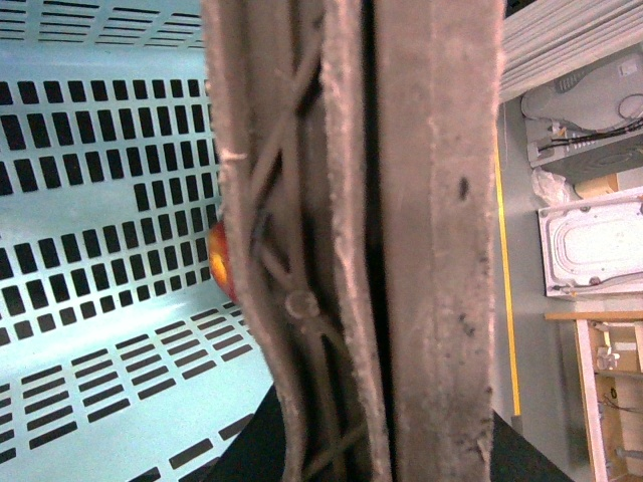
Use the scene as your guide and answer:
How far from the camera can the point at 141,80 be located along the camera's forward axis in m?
0.272

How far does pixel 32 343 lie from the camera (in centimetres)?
27.2

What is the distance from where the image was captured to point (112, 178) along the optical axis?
0.280 meters

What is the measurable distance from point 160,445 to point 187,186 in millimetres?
183

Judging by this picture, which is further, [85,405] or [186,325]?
[186,325]

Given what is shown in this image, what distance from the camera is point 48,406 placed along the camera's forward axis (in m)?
0.246

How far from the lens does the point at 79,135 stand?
0.855 feet

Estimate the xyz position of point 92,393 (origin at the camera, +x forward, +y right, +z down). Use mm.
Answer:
(255, -147, 94)

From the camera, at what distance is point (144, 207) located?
0.977 feet

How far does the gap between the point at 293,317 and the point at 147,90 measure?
256 millimetres

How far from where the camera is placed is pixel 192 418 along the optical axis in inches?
9.34

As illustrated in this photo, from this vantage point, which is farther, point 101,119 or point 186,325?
point 186,325

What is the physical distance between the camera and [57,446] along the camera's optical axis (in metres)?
0.220

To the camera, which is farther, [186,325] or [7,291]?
[186,325]

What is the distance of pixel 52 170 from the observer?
0.258 m

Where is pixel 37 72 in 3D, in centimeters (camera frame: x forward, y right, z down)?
(24.0, -17.1, -10.5)

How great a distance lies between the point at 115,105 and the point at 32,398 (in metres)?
0.197

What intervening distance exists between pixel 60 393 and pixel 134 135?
17.8cm

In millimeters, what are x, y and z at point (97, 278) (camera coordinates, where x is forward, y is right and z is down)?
(289, -162, 24)

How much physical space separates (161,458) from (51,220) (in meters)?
0.170

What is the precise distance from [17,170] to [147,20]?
0.416 ft
